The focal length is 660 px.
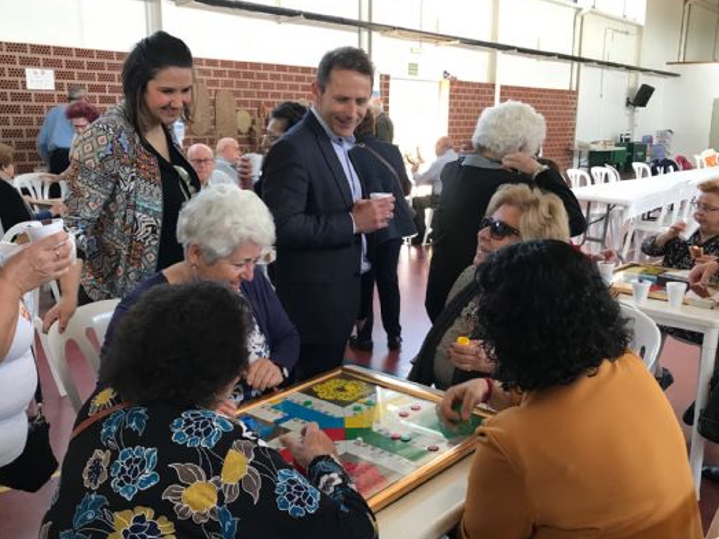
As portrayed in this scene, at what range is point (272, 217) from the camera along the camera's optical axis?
2193 millimetres

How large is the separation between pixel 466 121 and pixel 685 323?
7.77m

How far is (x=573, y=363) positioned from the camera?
1.17 metres

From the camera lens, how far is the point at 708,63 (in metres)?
14.5

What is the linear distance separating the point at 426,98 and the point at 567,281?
8721 millimetres

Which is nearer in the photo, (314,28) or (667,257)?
(667,257)

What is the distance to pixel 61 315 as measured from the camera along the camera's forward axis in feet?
6.76

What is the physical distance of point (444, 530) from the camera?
1.24m

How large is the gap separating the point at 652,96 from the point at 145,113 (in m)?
15.0

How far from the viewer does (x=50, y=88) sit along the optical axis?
5.74 meters

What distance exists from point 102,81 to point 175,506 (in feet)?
19.2

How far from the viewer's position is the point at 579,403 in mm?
1144

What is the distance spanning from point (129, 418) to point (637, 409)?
87 centimetres

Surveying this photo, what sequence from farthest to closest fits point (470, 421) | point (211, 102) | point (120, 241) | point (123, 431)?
point (211, 102) → point (120, 241) → point (470, 421) → point (123, 431)

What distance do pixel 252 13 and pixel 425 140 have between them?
11.2 feet

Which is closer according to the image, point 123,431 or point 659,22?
point 123,431

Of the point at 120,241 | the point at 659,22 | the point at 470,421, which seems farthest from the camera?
the point at 659,22

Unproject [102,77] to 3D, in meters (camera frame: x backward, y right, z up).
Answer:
(-6.06, -2.29, 1.71)

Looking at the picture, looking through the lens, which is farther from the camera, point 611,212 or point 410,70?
point 410,70

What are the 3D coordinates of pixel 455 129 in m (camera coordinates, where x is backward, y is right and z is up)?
(-9.75, 1.42, 2.05)

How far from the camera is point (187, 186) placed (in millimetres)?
2297

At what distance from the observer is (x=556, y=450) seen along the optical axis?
109cm

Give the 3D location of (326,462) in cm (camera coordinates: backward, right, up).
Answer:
(-124, -6, -37)
